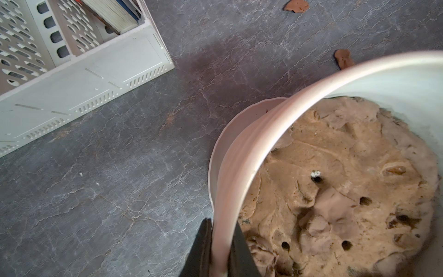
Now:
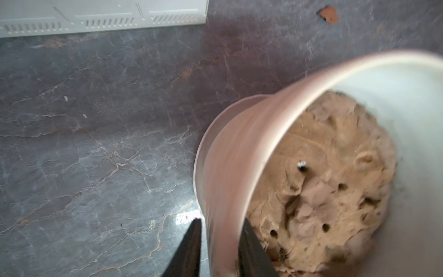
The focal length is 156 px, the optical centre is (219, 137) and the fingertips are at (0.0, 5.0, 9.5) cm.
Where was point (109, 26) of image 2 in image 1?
[97, 104]
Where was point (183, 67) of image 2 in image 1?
[166, 114]
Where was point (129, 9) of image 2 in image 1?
[106, 87]
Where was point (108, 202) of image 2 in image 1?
[133, 253]
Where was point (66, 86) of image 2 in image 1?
[79, 164]
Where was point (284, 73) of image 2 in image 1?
[264, 82]
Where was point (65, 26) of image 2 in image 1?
[66, 118]
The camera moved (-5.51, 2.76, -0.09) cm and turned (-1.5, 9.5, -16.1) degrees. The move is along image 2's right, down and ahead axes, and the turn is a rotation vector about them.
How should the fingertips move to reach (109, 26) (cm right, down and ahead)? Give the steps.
Same point in image 1: (97, 104)
Lens distortion: small
Corrected for the turn = (97, 104) rotated by (1.5, -9.5, 16.1) degrees = (66, 52)
Disparity in x = 66 - 109 = -43 px
Pixels from centre = 66 - 219 = -153 px
Depth = (focal length · move right - pixels from centre · move ahead) / disparity = (156 · (-5.51) - (-153) · (-0.09)) / (-43) = (-859.56 - 13.77) / (-43) = -873.33 / (-43) = 20.3 cm
Right of the camera ≈ -14.5 cm
Down from the camera ≈ -13.6 cm
From the fingertips = (right, down, depth) - fingertips = (-14.5, -13.6, 20.3) - (0.0, 5.0, 9.5) = (-14.5, -18.6, 10.8) cm
Would closing now pinch that exact spot? no
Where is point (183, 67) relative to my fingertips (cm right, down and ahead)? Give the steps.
Same point in image 1: (166, 114)
Lens distortion: small
Corrected for the turn = (166, 114) rotated by (1.5, -9.5, 16.1) degrees = (145, 89)
Disparity in x = 145 - 183 = -38 px
Pixels from centre = 145 - 219 = -74 px
Depth = (focal length · move right - pixels from centre · move ahead) / disparity = (156 · (-5.51) - (-74) · (-0.09)) / (-38) = (-859.56 - 6.66) / (-38) = -866.22 / (-38) = 22.8 cm
Right of the camera ≈ -5.4 cm
Down from the camera ≈ -9.6 cm
From the fingertips = (right, down, depth) - fingertips = (-5.4, -9.6, 22.8) - (0.0, 5.0, 9.5) = (-5.4, -14.6, 13.3) cm
Would closing now pinch that exact spot? no
